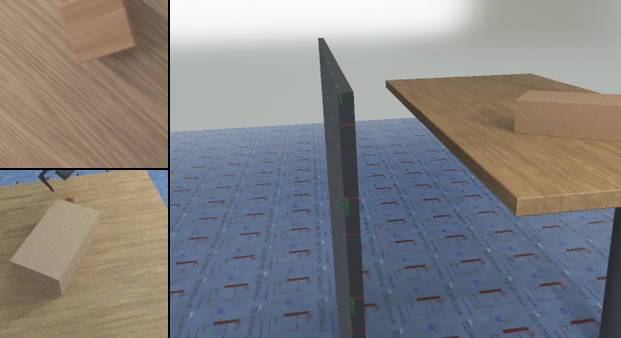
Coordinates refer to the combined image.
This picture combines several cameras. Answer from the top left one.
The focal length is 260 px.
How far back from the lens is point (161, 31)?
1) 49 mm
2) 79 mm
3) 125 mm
3
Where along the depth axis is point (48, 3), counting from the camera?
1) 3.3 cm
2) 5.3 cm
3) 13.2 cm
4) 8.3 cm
3
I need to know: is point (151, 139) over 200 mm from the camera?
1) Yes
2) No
2
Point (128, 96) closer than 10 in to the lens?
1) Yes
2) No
1
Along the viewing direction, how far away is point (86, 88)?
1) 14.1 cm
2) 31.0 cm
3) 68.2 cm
1
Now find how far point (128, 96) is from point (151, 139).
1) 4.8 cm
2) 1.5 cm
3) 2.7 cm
3
